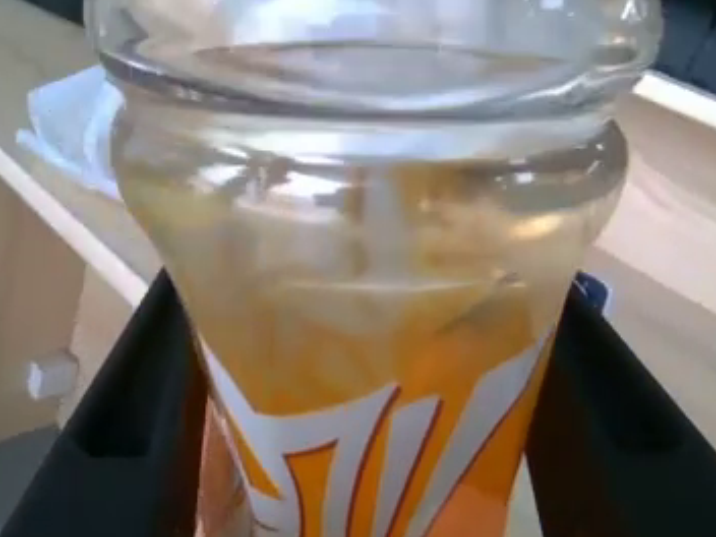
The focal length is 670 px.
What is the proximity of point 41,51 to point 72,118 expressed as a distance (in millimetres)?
279

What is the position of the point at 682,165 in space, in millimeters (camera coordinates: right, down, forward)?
(317, -100, 682)

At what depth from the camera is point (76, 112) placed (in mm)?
488

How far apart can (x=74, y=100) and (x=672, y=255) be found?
582mm

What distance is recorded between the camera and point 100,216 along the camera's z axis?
412mm

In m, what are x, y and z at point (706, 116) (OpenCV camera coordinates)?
(0.292, -0.127, 0.585)

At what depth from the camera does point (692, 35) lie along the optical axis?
1996 mm

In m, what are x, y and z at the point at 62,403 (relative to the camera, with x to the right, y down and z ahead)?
(-0.645, 0.296, 1.413)

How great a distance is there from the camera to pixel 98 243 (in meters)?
0.389

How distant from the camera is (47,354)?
1.335 m

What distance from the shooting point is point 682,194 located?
68.6 cm

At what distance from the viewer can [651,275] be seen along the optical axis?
713 mm

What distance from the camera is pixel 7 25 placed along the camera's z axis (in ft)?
2.470

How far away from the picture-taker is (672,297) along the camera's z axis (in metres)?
0.679
